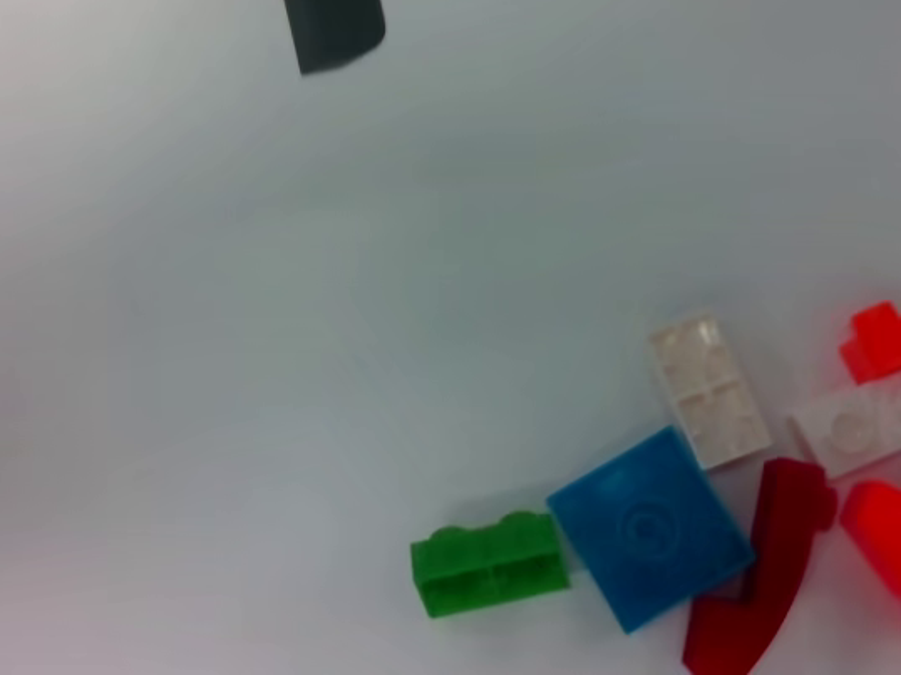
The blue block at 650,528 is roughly 3.1 centimetres across.
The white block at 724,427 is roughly 1.6 centimetres across.
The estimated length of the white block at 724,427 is 3.2 centimetres.
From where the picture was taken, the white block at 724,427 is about 22.3 centimetres away.
